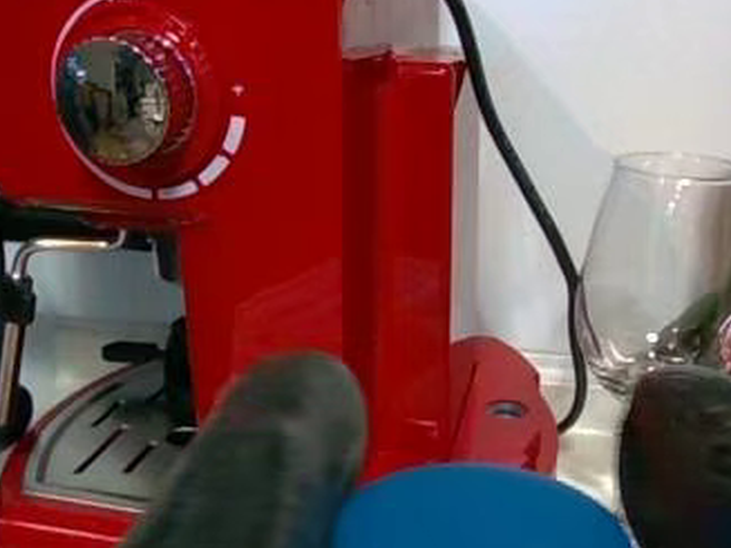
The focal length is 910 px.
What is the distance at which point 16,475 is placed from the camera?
0.46m

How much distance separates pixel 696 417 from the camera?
0.08m

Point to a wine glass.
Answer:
(662, 271)

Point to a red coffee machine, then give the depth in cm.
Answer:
(213, 218), 34.2 cm

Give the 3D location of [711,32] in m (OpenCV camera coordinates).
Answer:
(0.184, -0.129, 0.477)

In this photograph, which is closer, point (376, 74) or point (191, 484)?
point (191, 484)

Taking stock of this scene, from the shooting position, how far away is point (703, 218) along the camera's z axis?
1.316 ft

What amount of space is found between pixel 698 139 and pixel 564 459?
192 millimetres

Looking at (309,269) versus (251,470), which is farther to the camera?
(309,269)

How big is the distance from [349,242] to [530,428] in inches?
6.59

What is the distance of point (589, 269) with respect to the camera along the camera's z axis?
1.363 ft

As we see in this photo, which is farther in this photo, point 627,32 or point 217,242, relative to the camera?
point 627,32

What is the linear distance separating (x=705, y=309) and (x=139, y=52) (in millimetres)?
268

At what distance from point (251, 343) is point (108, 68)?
113mm

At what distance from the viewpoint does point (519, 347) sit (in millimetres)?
553

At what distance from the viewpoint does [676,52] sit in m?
0.48

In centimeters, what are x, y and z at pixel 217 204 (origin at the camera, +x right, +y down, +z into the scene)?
(-5.5, -2.6, 34.0)

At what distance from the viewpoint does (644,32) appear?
19.09 inches

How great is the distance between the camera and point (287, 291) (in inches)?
13.51
